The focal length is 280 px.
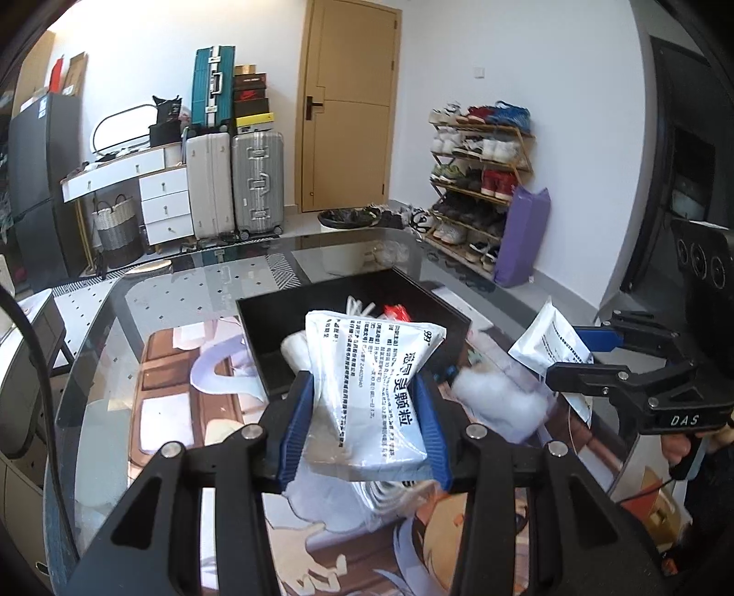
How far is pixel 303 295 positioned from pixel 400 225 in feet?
6.000

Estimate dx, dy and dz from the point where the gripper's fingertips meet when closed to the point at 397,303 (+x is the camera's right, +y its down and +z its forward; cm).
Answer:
(3.5, -3.6, 18.6)

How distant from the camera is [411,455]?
0.324 feet

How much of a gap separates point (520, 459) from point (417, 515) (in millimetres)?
134

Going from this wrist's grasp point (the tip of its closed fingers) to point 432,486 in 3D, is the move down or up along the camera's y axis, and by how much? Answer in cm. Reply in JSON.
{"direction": "down", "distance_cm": 10.0}

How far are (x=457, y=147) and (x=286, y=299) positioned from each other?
1.671 m

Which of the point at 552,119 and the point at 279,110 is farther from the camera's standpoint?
the point at 279,110

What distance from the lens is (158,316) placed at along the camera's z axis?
347mm

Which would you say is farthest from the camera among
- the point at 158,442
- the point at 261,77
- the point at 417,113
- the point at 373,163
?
the point at 373,163

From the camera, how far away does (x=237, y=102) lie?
4.509ft

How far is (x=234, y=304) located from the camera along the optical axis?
39.3 cm

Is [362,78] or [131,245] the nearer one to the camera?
[131,245]

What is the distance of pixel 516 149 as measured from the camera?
121.0 cm

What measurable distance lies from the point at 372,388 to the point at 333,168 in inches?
100.12

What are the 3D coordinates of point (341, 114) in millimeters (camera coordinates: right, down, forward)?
(-212, -1658, 2038)

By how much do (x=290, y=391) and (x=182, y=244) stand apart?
1954 millimetres

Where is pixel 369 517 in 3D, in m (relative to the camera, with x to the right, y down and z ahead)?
(0.002, 0.145, 0.153)

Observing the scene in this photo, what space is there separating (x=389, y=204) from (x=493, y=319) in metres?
2.468

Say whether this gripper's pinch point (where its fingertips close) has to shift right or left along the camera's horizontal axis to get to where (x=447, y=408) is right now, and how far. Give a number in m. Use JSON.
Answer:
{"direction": "right", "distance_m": 0.029}

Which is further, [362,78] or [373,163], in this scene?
[373,163]

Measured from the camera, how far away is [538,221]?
1292 mm

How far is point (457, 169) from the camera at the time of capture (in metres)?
1.655

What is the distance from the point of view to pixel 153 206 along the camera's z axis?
136.2 centimetres

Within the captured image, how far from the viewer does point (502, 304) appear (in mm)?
421

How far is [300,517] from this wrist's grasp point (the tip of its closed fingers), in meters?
0.120

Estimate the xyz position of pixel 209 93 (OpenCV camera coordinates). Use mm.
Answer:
(-975, -1319, 1178)

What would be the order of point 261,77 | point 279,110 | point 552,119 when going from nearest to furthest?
point 552,119 < point 261,77 < point 279,110
